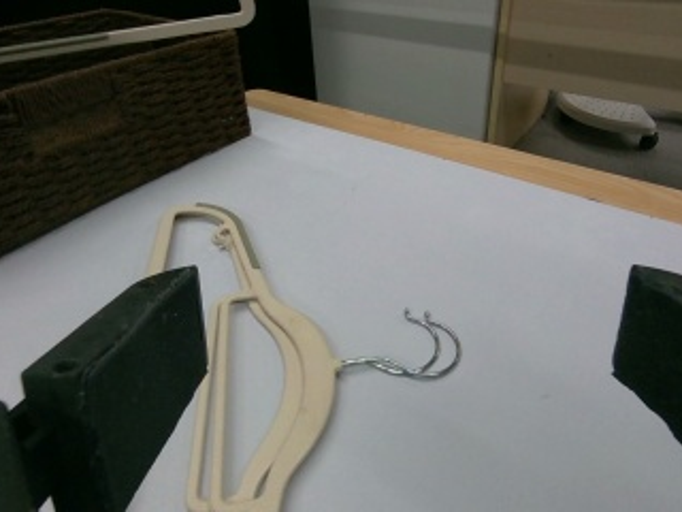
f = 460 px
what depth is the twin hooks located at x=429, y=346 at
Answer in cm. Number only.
29.6

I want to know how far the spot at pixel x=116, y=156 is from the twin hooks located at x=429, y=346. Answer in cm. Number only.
35.0

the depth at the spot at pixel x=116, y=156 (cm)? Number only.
45.4

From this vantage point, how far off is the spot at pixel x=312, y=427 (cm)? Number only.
25.9

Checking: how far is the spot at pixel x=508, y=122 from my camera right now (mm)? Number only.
1619

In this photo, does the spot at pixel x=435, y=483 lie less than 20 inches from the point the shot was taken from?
Yes.

